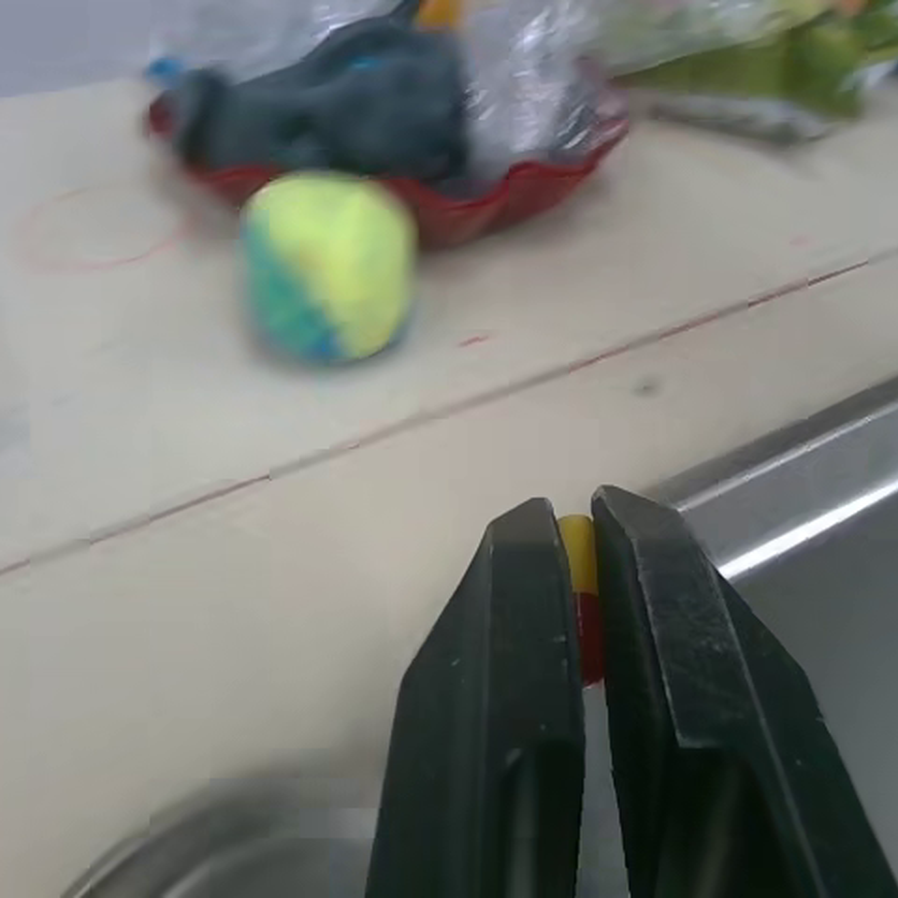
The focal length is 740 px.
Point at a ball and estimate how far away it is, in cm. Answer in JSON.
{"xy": [328, 238], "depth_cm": 25.0}
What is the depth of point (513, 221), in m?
0.349
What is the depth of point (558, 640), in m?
0.066
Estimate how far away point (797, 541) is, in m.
0.236
